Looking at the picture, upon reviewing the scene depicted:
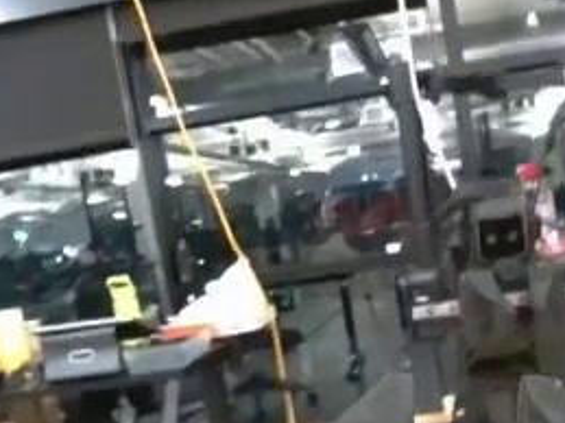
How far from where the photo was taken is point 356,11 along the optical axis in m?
3.42

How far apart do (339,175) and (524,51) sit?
1.13m

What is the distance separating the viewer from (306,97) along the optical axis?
3807mm

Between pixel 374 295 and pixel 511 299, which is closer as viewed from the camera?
pixel 511 299

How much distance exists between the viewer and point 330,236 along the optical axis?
12.385ft

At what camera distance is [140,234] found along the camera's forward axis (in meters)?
3.82

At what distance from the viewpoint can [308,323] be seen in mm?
3831

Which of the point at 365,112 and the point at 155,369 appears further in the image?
the point at 365,112

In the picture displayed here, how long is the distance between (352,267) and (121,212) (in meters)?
1.23

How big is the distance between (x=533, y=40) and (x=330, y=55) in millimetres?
1035

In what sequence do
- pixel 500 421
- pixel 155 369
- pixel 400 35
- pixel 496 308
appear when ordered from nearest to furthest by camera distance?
pixel 496 308
pixel 500 421
pixel 155 369
pixel 400 35

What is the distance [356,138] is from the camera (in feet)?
12.35

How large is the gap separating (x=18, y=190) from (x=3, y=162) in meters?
0.16

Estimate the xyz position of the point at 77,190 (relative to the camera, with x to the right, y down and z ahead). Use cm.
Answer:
(-103.2, -9.4, 389.1)

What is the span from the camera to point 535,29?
333.3cm

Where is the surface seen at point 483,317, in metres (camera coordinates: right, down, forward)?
(0.172, 0.090, 0.582)

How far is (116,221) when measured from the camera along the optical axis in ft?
12.65

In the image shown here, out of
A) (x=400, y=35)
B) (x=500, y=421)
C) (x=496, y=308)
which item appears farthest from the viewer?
(x=400, y=35)

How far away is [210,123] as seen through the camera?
3.90 m

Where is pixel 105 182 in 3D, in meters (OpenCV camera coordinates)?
(-0.886, -0.140, 3.872)

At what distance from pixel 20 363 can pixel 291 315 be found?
5.551 ft

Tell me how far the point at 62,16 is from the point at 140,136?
64.8 centimetres

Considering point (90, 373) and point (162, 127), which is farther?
point (162, 127)
